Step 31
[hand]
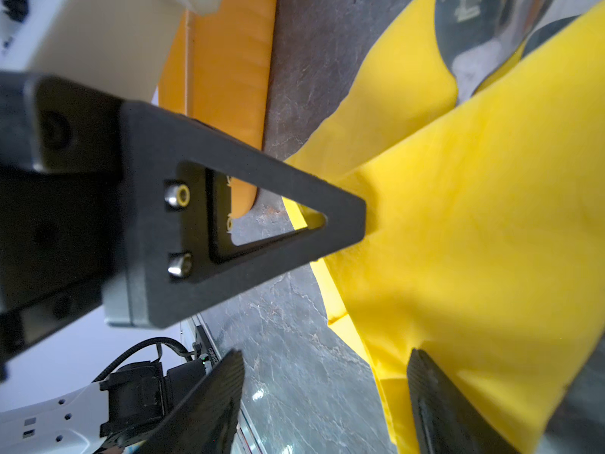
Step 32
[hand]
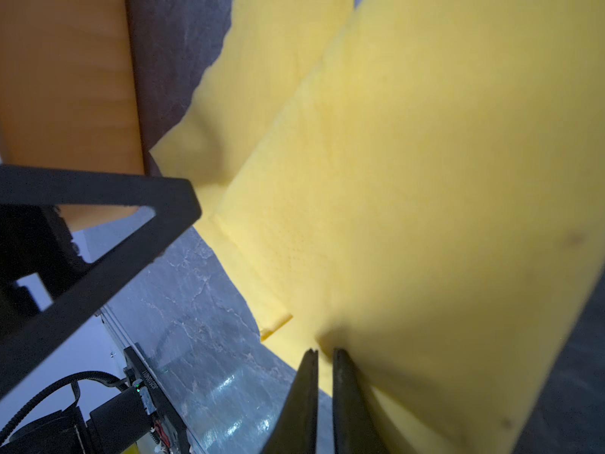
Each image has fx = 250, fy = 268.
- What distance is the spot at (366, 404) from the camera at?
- 2.7 inches
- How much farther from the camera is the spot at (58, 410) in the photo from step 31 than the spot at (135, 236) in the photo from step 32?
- 8.7 inches
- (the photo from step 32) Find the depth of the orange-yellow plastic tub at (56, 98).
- 5.7 inches
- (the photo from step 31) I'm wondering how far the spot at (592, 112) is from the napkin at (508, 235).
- 1.4 inches
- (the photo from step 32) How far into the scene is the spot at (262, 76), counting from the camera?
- 3.3 inches
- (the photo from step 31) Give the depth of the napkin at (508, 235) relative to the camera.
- 3.0 inches
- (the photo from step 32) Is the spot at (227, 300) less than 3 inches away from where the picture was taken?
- nope
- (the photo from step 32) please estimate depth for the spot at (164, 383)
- 13.2 inches
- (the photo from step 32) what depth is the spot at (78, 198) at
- 3.3 inches
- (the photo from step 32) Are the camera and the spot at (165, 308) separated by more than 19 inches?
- nope
